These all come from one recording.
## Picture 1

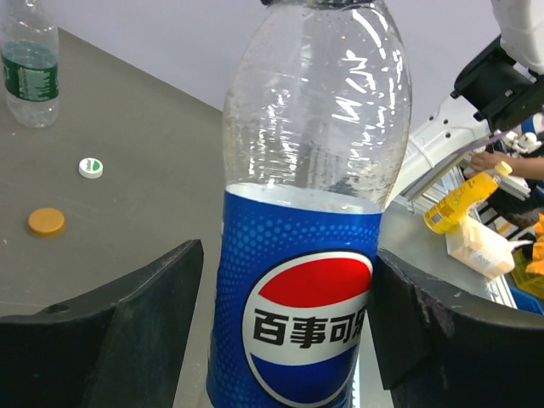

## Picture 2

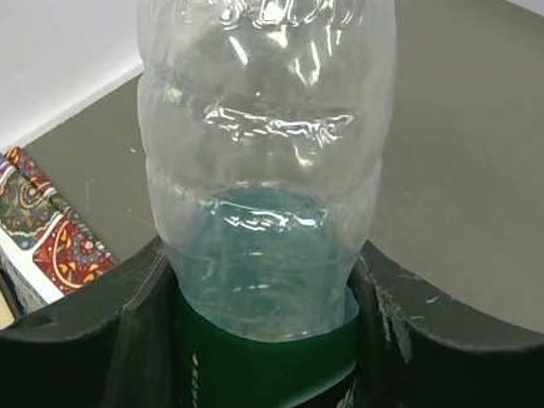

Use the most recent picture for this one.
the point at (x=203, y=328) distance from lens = 98 millimetres
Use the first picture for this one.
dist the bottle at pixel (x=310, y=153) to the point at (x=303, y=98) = 17 millimetres
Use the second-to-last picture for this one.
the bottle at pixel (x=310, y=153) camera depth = 101 millimetres
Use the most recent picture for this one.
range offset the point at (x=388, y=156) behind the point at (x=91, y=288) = 478 millimetres
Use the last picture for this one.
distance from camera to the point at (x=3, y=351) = 44 millimetres
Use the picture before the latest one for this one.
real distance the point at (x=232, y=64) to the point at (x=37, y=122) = 389 millimetres
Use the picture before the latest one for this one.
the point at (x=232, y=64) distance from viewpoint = 717 millimetres
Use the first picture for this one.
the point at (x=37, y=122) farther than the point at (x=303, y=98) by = 403 millimetres
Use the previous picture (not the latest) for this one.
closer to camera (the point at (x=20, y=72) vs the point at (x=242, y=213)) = the point at (x=242, y=213)
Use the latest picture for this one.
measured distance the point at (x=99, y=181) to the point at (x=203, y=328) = 542 millimetres
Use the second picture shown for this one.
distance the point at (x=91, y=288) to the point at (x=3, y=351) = 49 millimetres
